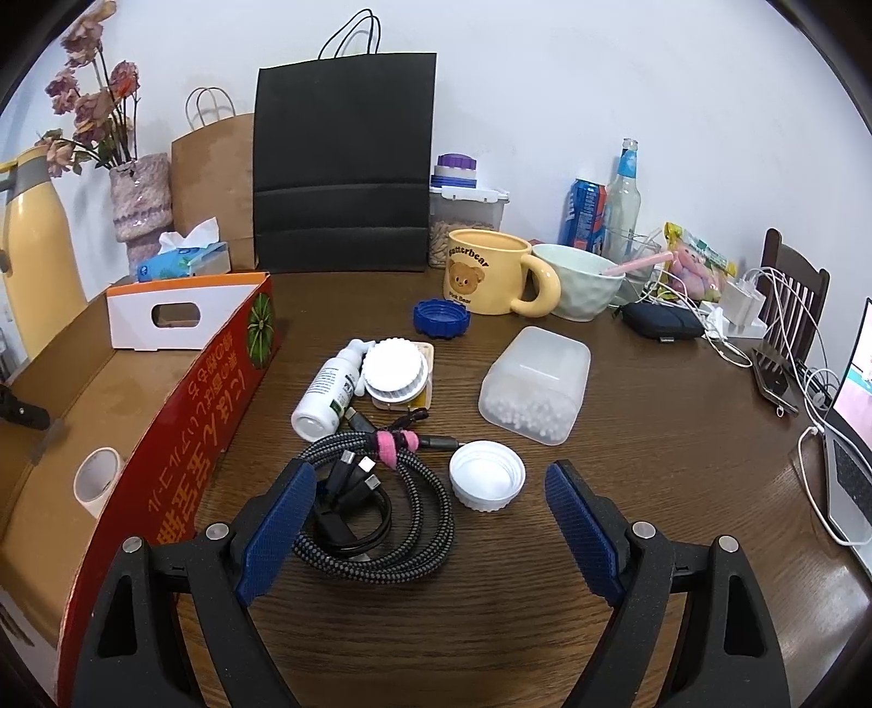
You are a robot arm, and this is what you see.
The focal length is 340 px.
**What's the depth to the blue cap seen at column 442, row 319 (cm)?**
31.1

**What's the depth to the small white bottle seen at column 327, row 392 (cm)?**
19.8

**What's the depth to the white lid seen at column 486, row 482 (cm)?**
17.1

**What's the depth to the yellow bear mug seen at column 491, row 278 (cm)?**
33.4

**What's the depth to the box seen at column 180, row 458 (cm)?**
12.7

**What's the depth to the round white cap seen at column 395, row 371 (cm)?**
19.7

